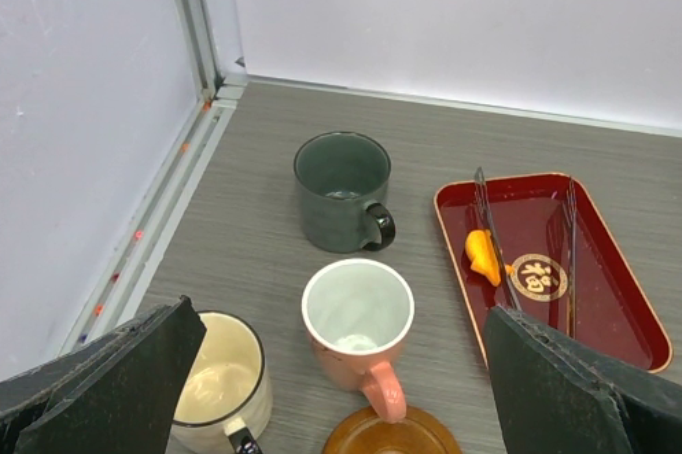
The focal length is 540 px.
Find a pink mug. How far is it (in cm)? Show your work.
Position in the image: (357, 302)
Opposite edges: (351, 388), (362, 258)
Size in pixels = sqrt((362 - 351)^2 + (388 - 258)^2) = 130 px
Real size ≈ 10.2 cm
Distance = focal length * real size / size in pixels = 540 * 10.2 / 130 = 42.4 cm
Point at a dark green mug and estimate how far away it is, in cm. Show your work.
Position in the image: (342, 168)
Opposite edges: (340, 131), (348, 251)
Size in pixels = sqrt((348 - 340)^2 + (251 - 131)^2) = 120 px
Real size ≈ 11.5 cm
Distance = focal length * real size / size in pixels = 540 * 11.5 / 120 = 51.8 cm
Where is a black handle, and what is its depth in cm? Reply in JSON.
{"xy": [247, 451], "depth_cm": 35.4}
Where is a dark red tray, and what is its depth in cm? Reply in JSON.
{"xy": [616, 321], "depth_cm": 49.6}
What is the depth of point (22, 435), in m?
0.072
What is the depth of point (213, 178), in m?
0.600
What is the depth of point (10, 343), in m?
0.452
